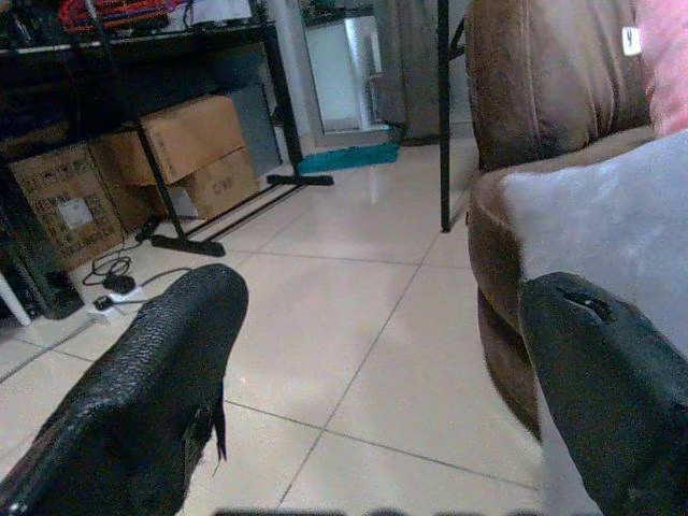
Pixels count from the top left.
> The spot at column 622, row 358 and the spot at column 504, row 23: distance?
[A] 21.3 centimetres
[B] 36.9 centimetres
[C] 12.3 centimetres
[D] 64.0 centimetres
[D]
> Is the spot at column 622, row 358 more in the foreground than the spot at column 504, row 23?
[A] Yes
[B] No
[A]
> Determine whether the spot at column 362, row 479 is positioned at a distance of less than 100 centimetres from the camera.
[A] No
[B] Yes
[B]
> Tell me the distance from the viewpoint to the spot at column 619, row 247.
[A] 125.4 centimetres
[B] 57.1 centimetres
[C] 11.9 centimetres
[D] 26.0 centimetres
[D]
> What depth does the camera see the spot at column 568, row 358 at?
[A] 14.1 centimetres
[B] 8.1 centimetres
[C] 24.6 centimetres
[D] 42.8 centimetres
[B]
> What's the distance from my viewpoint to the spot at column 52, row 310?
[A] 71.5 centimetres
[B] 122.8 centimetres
[B]
